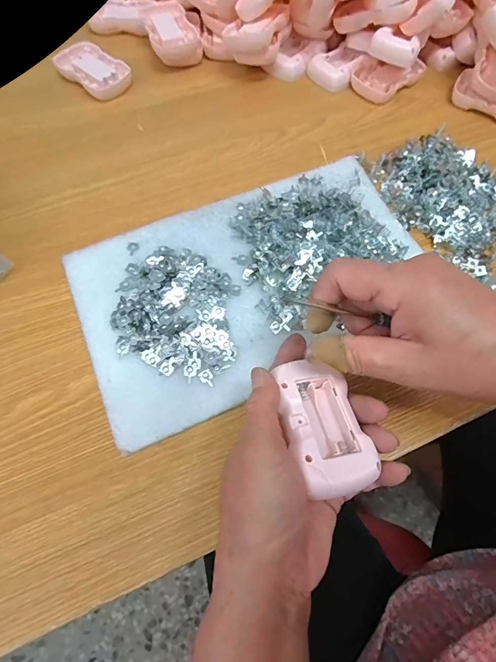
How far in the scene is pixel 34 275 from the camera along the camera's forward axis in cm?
33.4

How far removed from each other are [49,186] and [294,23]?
1.170 feet

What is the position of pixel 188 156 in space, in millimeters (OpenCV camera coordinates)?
(-64, -188, 400)

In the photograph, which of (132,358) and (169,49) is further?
(169,49)

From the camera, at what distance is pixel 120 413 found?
0.28 meters

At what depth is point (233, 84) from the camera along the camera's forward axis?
1.472 ft

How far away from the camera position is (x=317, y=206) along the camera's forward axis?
1.154ft

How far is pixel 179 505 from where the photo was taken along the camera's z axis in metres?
0.26

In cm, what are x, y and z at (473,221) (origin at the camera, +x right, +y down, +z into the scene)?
(22.0, -10.7, 36.1)

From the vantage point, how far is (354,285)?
209 mm

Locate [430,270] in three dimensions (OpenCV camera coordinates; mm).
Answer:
(97, -32, 197)

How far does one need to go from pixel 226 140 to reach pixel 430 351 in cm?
33.0

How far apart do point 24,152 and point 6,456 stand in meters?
0.31

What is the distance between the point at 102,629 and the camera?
85.4 cm

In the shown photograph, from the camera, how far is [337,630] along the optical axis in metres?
0.35

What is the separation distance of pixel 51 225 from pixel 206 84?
0.26 meters

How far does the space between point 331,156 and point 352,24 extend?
0.548 ft

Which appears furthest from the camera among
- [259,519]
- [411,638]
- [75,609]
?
[411,638]

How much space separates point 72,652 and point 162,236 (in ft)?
3.37

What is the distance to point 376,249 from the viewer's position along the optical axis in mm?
335

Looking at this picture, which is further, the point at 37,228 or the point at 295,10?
the point at 295,10

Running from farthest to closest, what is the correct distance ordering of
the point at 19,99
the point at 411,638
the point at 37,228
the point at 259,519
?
the point at 19,99
the point at 37,228
the point at 411,638
the point at 259,519
